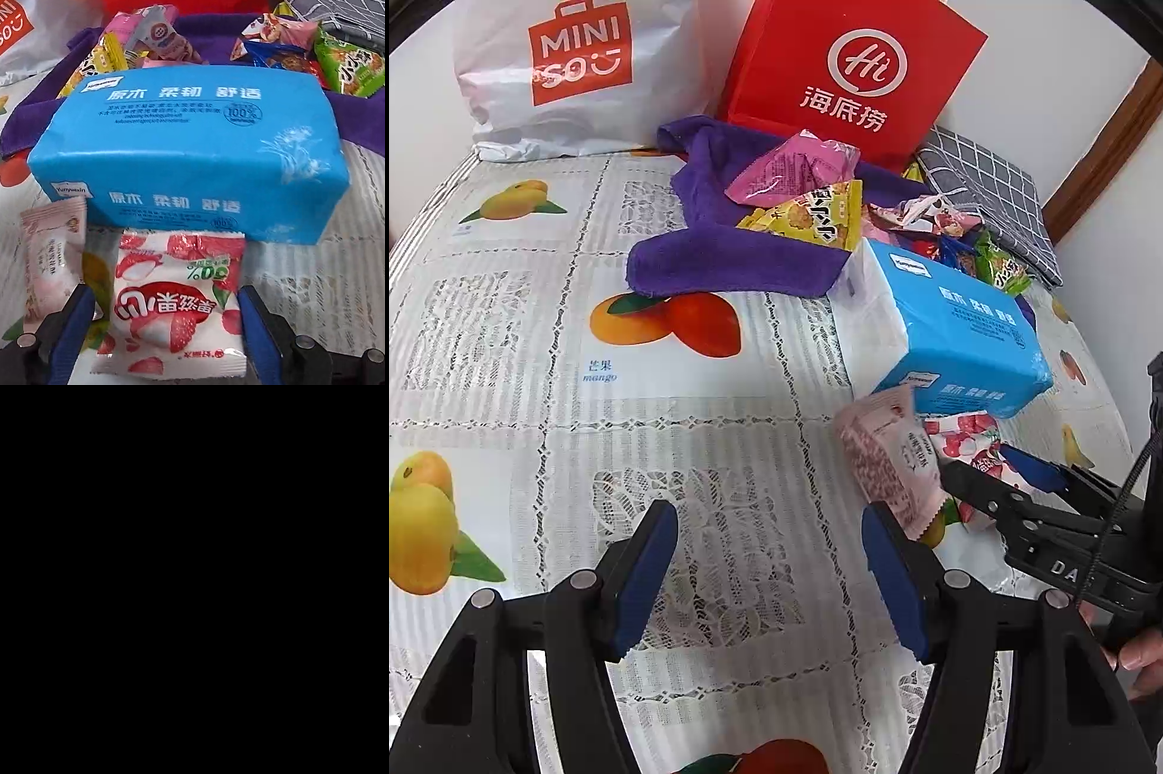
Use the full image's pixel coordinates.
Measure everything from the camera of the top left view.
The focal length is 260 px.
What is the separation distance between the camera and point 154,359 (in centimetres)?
9.2

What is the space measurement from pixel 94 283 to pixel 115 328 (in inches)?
1.44

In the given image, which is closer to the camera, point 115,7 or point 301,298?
point 301,298

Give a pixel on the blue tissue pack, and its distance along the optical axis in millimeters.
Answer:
[188,150], 101 millimeters

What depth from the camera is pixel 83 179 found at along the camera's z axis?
0.391 feet

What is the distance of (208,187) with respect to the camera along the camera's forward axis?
10.9 cm

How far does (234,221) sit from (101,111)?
86 mm

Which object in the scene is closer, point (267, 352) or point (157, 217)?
point (267, 352)

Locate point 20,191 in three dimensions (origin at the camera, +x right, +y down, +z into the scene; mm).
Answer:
(-138, -4, 179)

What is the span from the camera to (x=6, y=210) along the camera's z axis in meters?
0.17

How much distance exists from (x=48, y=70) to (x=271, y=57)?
34.1 centimetres

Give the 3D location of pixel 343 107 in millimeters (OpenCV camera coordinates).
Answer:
(108, -62, 157)

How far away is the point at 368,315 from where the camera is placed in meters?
0.10

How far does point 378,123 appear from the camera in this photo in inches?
6.11

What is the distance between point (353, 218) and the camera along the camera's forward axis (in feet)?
0.45

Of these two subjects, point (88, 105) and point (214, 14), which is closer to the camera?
point (88, 105)

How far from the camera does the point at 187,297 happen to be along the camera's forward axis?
0.11 m

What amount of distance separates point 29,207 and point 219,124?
15.0 cm

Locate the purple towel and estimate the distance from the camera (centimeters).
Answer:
(371, 120), 15.6 centimeters

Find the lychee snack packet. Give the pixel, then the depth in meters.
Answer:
[176,307], 0.103 meters
